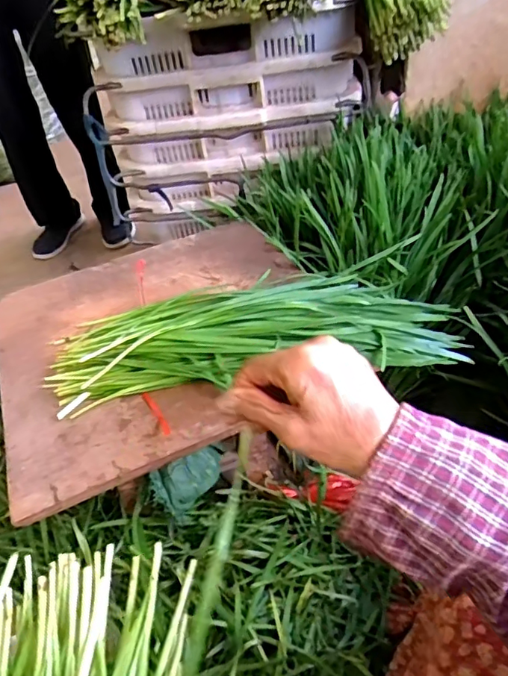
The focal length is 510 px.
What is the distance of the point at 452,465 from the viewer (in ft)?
0.90

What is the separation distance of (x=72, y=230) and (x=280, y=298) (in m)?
1.22

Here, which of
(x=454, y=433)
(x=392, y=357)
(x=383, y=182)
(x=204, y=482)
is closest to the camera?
(x=454, y=433)

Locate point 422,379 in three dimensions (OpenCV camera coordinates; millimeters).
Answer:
(269, 66, 818)

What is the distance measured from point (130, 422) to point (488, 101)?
0.78 metres

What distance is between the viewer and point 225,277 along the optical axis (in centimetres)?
76.0

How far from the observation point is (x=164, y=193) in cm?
97.3

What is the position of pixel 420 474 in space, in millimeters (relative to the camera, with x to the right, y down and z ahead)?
(89, 73, 274)

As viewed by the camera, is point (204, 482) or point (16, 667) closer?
point (16, 667)

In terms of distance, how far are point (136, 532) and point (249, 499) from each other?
0.18 meters

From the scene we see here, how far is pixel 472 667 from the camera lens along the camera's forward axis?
0.35 m

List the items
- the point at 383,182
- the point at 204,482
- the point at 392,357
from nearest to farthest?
the point at 392,357 < the point at 204,482 < the point at 383,182

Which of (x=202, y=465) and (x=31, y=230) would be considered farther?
(x=31, y=230)

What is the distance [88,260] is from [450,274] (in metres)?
1.14

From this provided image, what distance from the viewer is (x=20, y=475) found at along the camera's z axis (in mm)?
529

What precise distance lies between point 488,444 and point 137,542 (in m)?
0.53

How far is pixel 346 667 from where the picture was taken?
0.58 meters

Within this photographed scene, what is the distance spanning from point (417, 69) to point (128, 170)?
0.55 meters

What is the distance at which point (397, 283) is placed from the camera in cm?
74.8

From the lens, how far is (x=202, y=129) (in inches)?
35.48

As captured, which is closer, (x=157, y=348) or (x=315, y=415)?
(x=315, y=415)

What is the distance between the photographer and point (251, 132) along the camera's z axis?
3.072 feet

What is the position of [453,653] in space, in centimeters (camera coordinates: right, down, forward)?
(14.1, 22.3, 36.3)
